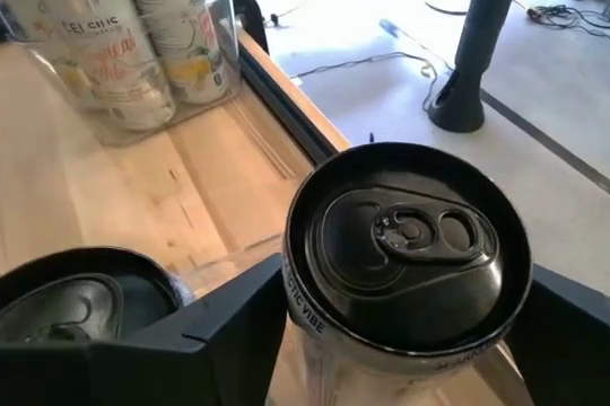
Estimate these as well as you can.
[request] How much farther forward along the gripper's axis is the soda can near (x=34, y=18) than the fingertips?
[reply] 0.220 m.
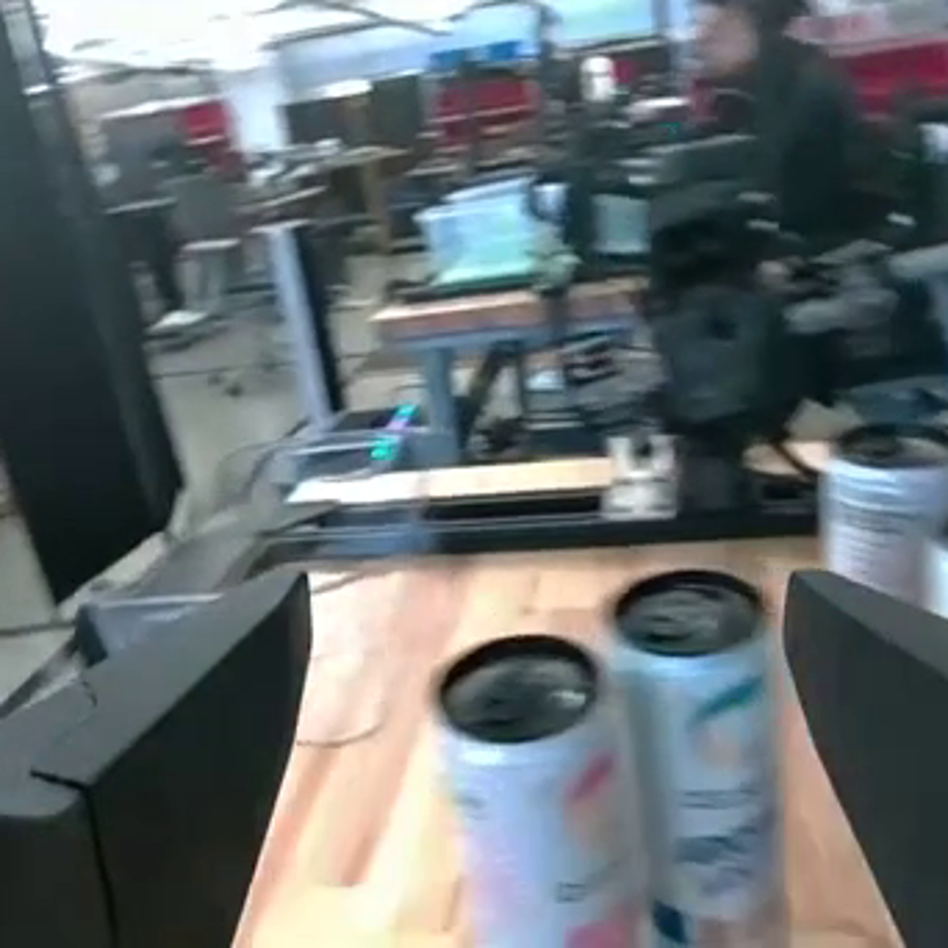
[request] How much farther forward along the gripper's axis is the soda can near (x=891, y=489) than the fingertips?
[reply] 0.265 m.
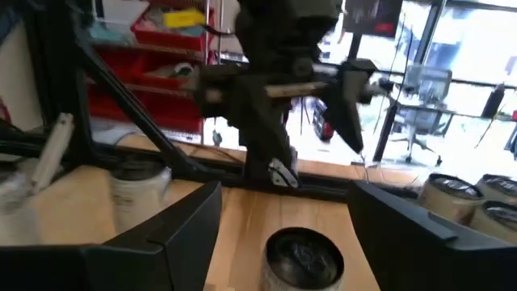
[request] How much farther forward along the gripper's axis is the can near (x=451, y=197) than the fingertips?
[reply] 0.142 m.
